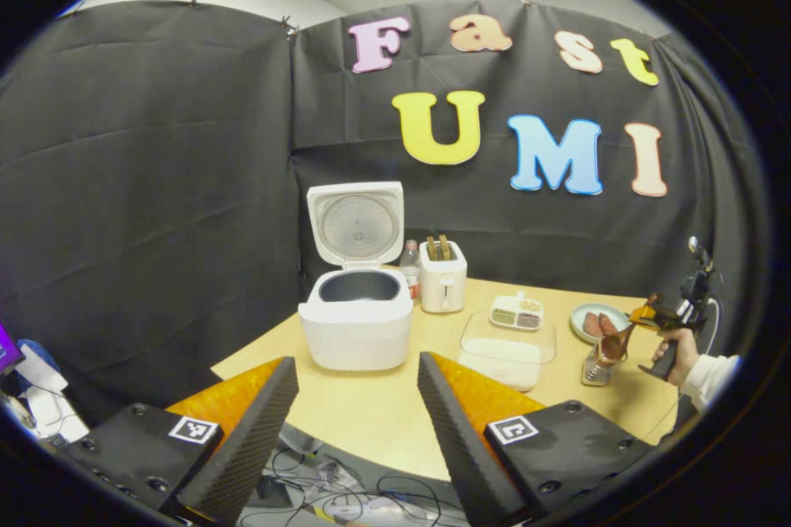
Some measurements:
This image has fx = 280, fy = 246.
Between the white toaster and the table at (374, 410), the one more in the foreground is the table.
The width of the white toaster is 143 mm.
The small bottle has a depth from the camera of 847 mm.
